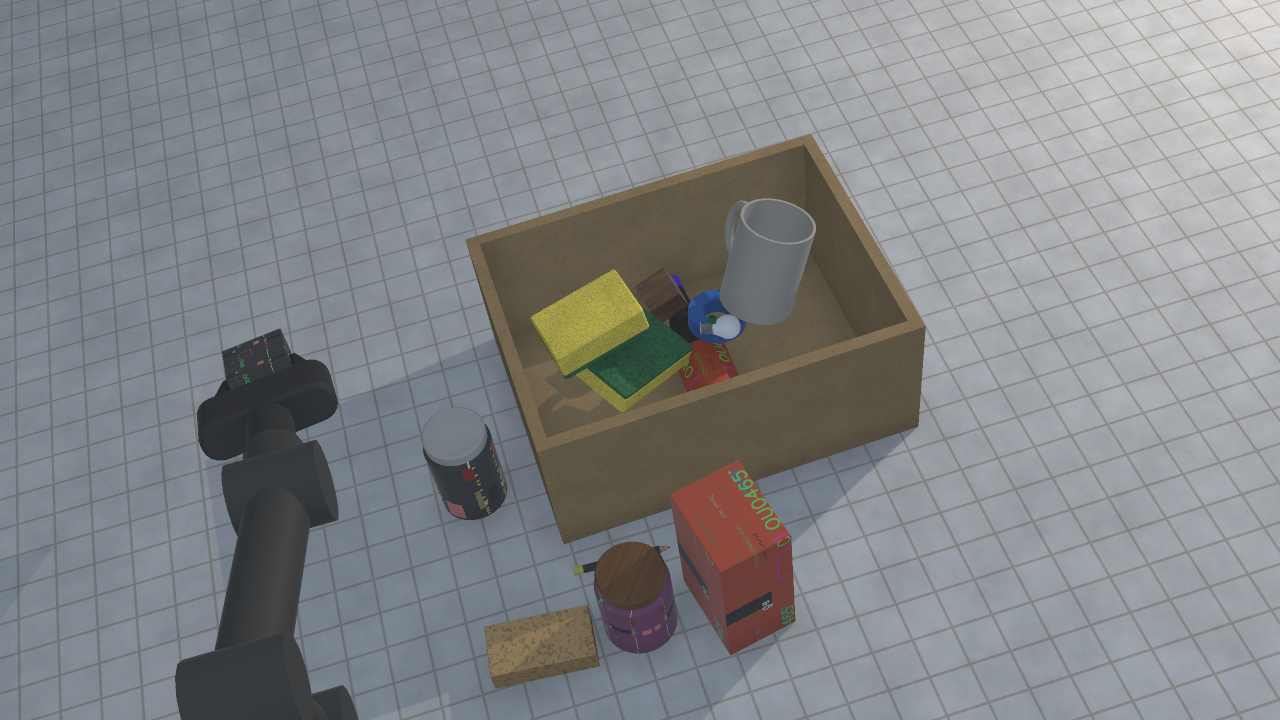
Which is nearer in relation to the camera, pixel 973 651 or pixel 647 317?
pixel 973 651

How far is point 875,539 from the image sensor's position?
57.77 inches

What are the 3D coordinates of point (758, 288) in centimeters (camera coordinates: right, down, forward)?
(12.4, -7.5, 150.3)

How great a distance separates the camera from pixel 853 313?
160.9 centimetres

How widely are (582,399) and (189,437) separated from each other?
1.489ft

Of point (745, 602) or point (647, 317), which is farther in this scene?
point (647, 317)

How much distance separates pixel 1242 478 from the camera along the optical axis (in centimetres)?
146.5

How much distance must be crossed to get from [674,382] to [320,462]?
49.8 cm

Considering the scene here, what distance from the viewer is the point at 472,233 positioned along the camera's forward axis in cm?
179.8

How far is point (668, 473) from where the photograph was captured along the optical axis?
1466mm

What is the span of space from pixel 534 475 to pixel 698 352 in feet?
0.730

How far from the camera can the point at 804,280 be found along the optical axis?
1.688 metres

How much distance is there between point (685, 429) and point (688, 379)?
0.148 metres

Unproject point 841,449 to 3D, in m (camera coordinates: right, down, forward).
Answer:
(0.215, 0.095, 1.533)

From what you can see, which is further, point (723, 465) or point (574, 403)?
point (574, 403)

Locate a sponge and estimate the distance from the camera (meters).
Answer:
(638,365), 1.512 meters

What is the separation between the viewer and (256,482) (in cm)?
119.9

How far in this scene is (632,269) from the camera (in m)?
1.654
